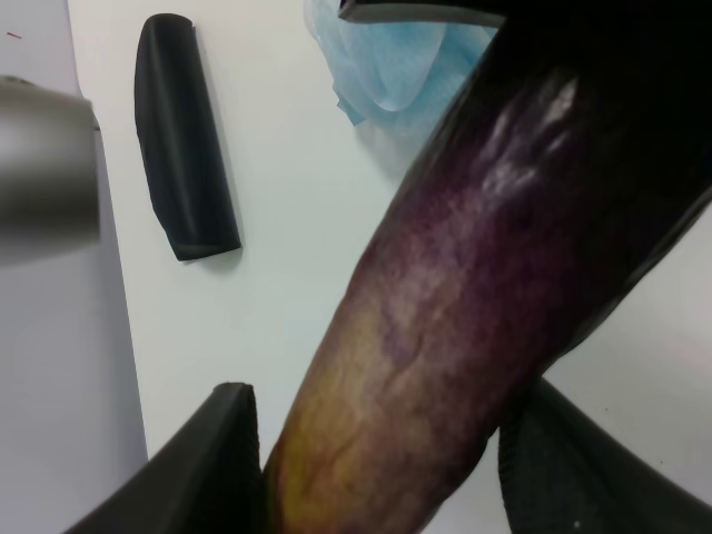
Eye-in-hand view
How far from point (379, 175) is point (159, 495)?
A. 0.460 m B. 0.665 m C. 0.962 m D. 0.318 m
D.

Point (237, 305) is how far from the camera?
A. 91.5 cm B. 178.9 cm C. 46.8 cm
C.

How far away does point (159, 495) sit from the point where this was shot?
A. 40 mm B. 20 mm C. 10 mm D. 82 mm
D.

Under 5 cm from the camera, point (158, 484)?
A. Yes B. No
B.

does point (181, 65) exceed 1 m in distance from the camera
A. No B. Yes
A.

